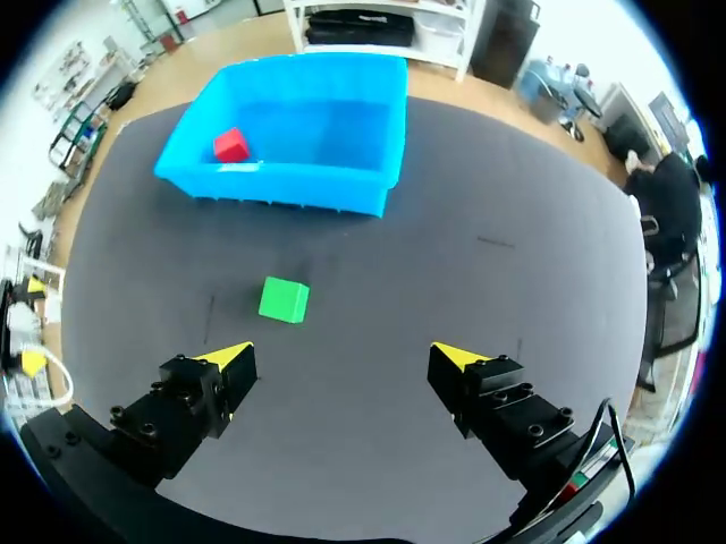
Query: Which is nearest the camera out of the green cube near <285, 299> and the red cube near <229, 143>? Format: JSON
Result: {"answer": "green cube"}
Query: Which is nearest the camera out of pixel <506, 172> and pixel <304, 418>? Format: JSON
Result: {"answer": "pixel <304, 418>"}
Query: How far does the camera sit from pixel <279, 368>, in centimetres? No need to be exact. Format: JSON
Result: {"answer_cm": 19}
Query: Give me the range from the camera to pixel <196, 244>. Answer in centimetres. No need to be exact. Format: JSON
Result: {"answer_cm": 22}
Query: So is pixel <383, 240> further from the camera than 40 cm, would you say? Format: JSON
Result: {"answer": false}
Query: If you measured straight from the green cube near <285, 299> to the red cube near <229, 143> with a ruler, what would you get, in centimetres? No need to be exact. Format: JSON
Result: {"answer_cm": 18}
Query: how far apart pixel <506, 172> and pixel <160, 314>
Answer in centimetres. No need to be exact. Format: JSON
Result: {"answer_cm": 42}
